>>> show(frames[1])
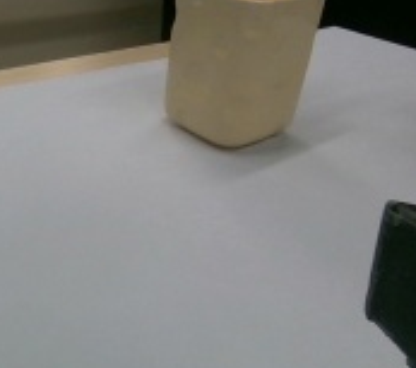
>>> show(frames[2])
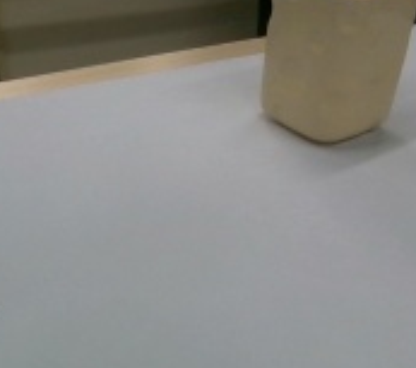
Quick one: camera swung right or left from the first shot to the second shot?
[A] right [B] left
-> B
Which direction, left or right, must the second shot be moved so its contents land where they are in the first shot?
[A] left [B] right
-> A
